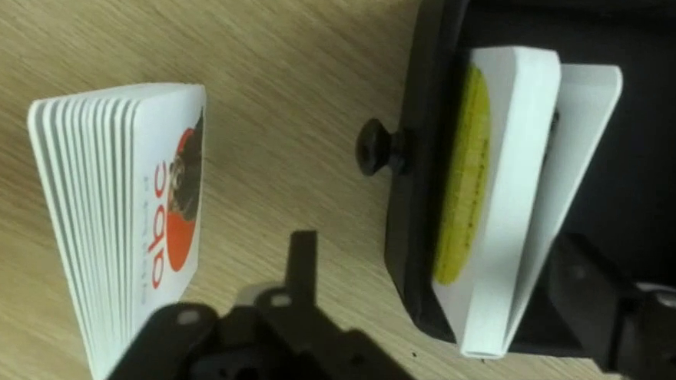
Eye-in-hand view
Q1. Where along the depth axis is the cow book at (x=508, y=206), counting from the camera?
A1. Around 166 mm

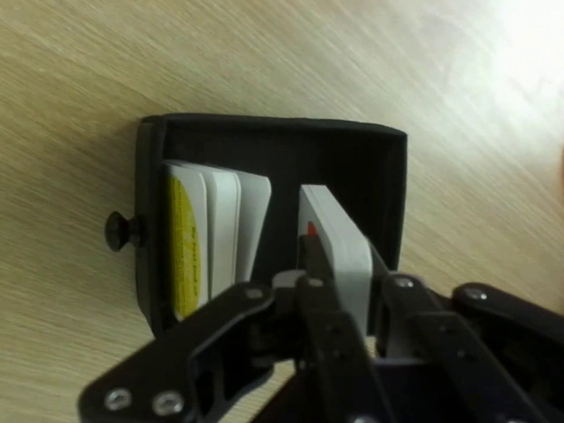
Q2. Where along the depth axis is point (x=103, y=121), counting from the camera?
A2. Around 265 mm

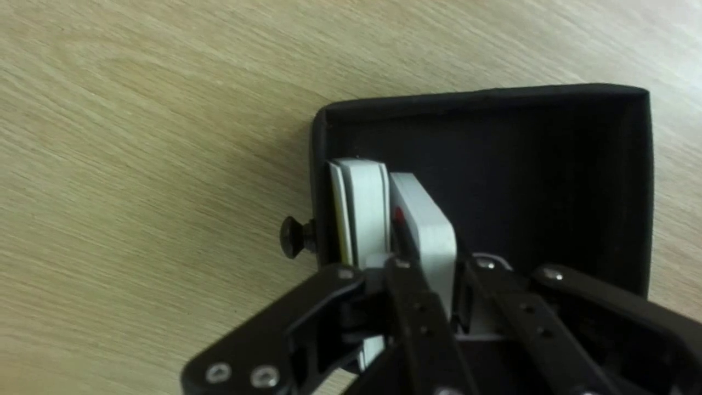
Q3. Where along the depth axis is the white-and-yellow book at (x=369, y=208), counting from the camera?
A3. Around 163 mm

